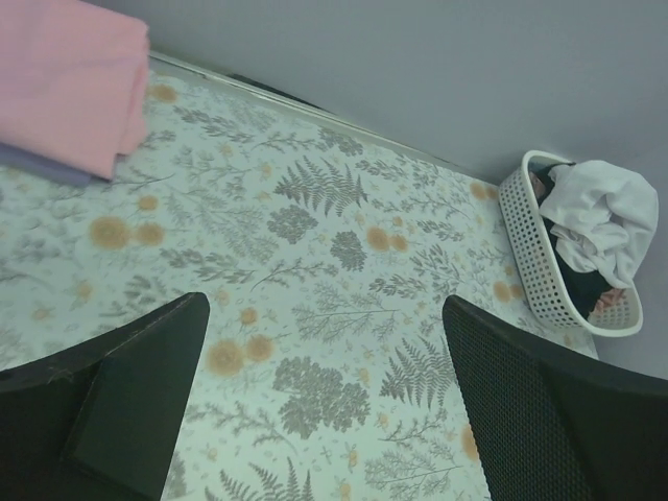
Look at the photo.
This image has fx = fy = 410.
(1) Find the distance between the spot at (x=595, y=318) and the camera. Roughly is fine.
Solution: roughly 30 in
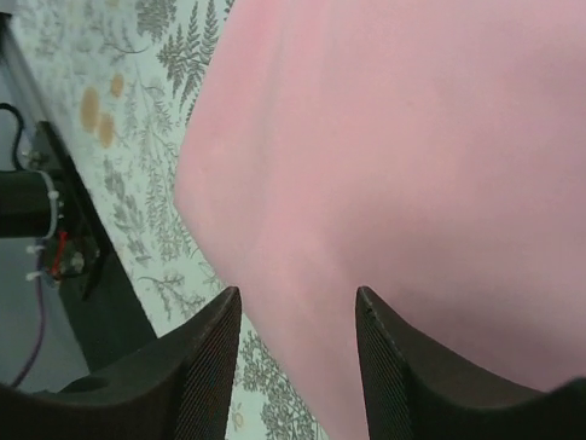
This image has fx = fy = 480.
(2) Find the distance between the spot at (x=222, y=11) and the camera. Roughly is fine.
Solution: roughly 11 in
